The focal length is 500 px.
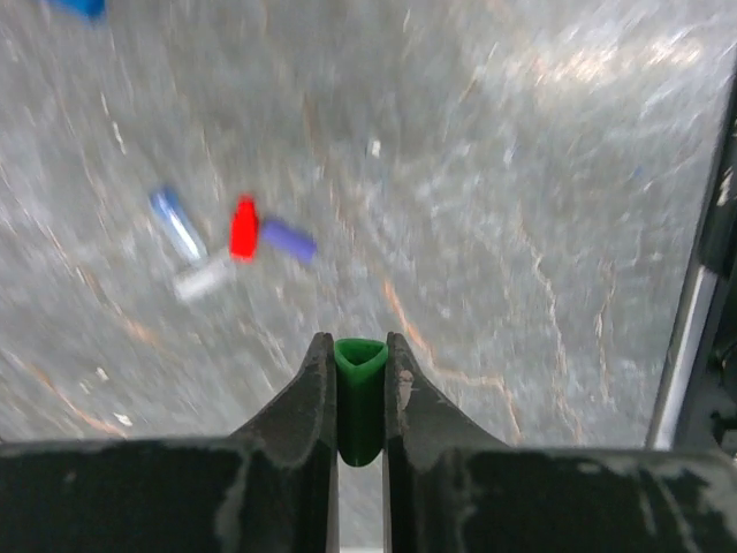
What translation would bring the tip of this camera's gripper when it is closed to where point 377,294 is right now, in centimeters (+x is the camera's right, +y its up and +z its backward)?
(0.6, 0.9, -14.5)

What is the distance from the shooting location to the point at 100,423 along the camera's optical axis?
381mm

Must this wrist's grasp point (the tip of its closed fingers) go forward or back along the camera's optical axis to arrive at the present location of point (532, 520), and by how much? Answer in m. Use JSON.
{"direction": "back", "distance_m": 0.118}

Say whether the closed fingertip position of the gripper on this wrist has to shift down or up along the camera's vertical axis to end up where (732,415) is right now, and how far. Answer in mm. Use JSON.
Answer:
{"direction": "down", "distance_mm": 70}

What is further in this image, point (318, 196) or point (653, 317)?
point (653, 317)

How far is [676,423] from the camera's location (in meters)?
0.334

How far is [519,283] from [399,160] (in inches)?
3.94

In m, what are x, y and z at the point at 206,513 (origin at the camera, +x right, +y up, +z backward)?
(-0.010, -0.015, -0.032)

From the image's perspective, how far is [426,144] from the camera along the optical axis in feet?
0.798

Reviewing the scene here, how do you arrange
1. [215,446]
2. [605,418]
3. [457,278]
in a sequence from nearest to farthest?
[215,446] → [457,278] → [605,418]

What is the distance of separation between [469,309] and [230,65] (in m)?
0.182

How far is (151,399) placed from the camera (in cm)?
36.2

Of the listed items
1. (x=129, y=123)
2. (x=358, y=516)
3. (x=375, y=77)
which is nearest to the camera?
(x=375, y=77)

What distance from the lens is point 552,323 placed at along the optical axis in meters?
0.296

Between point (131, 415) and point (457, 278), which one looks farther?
point (131, 415)

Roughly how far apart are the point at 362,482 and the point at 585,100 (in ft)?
0.654

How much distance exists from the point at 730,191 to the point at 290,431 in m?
0.261

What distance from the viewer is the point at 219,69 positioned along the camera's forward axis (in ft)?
0.759

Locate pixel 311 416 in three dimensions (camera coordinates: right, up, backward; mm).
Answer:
(-10, -24, -84)

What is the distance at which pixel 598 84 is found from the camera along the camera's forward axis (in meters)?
0.222

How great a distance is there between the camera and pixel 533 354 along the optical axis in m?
0.310

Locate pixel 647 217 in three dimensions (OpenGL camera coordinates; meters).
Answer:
(0.144, 0.031, -0.254)

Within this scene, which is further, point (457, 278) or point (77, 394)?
point (77, 394)

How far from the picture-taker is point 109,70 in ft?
0.772

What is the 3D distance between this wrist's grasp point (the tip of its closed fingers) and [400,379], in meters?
0.048

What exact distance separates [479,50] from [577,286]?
0.140 metres

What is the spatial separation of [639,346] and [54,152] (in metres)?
0.350
